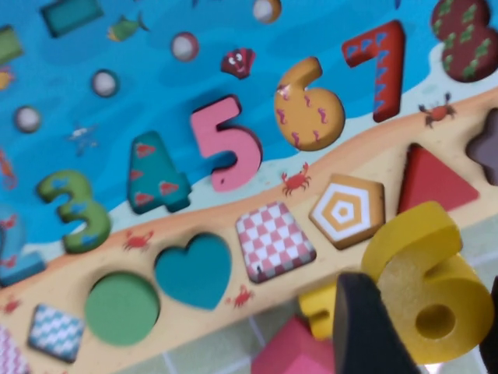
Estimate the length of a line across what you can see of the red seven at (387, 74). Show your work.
Actual size ≈ 3.3 cm
Edge pixels: (368, 31), (400, 102)
Size in the image = sqrt((400 - 368)^2 + (102 - 31)^2) = 78 px
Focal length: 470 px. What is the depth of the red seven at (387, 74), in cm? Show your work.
Distance = focal length * actual size / size in the image = 470 * 3.3 / 78 = 19.9 cm
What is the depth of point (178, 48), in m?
0.200
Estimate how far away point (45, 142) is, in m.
0.208
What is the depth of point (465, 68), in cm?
20.5
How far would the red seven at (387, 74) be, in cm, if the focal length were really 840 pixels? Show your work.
Distance = focal length * actual size / size in the image = 840 * 3.3 / 78 = 35.5 cm
